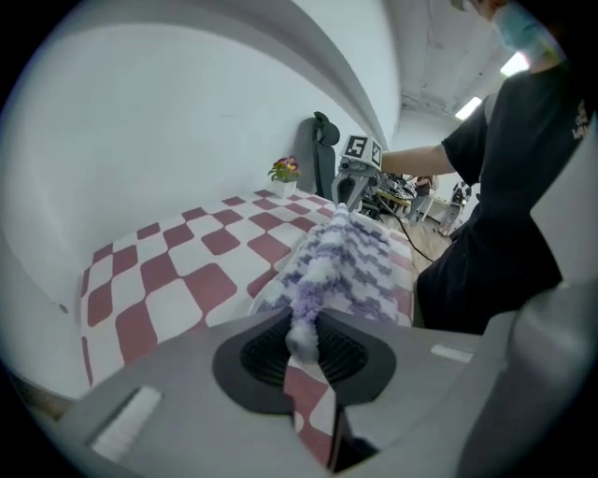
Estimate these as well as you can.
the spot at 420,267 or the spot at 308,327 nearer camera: The spot at 308,327
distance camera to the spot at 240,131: 0.423 m
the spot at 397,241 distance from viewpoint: 0.417 m
